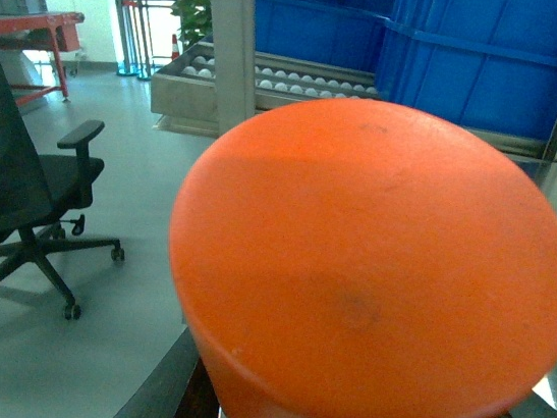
The scene depth at the orange cap at (377, 275) is 5.7 cm.
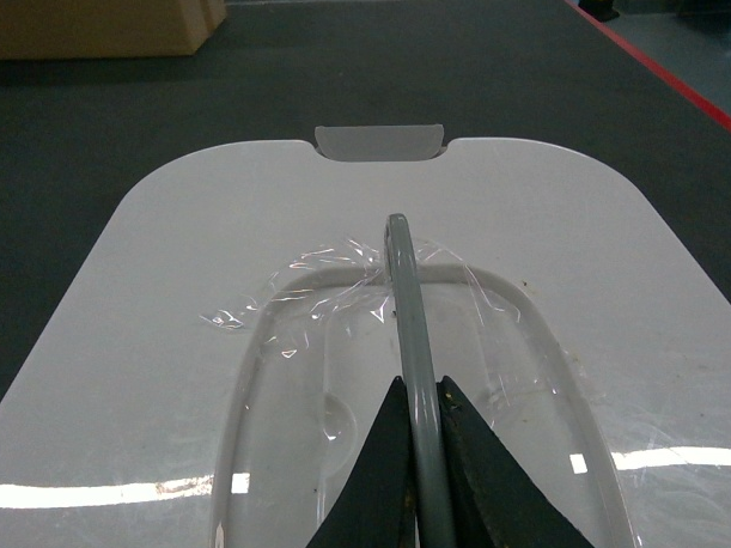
The scene depth at the white lid at (227, 351) is 14.2 cm.
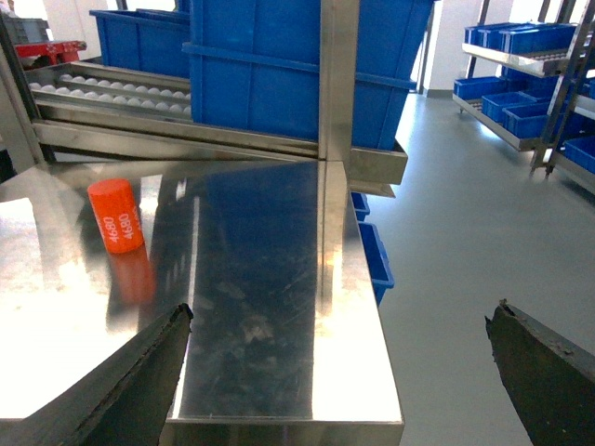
The scene depth at the capacitor at (115, 215) is 43.5 cm.
